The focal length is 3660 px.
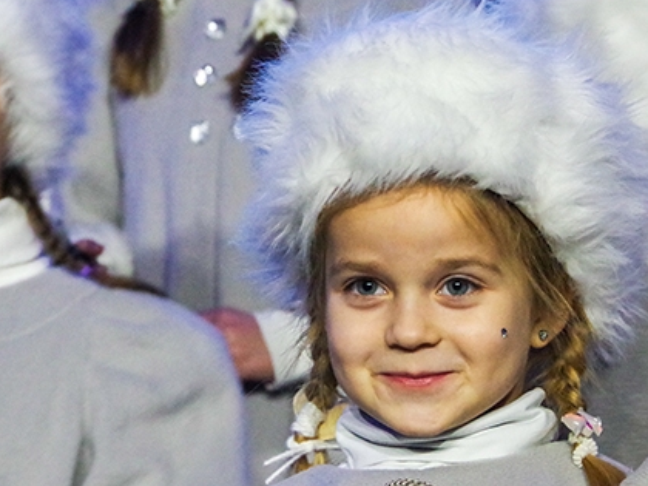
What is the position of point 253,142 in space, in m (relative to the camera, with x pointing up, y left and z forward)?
(0.12, 0.09, 4.44)

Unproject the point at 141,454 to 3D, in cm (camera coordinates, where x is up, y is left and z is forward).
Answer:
(-31, 27, 541)

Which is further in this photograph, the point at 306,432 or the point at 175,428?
the point at 175,428

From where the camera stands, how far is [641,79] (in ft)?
16.2

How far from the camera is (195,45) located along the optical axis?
6.79m

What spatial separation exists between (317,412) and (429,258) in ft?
1.55

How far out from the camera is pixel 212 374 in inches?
219

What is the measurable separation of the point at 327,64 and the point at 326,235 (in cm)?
20

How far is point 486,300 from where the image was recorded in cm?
409

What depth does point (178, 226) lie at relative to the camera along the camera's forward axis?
6.65 metres

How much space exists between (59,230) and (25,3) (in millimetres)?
367

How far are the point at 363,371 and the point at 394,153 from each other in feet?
0.82

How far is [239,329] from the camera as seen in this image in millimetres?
6136

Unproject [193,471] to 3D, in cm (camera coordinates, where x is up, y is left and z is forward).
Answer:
(-34, 19, 545)

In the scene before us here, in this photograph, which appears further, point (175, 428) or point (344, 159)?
point (175, 428)

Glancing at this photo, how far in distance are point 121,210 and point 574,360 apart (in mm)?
2631

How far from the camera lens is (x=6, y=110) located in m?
5.72

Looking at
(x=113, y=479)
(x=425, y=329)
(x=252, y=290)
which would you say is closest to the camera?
(x=425, y=329)

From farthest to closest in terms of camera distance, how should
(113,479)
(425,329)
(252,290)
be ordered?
(252,290) → (113,479) → (425,329)

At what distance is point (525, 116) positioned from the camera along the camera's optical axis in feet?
13.5

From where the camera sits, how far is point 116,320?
18.2 ft

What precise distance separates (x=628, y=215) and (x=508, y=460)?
35 cm

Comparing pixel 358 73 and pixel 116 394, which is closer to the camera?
pixel 358 73
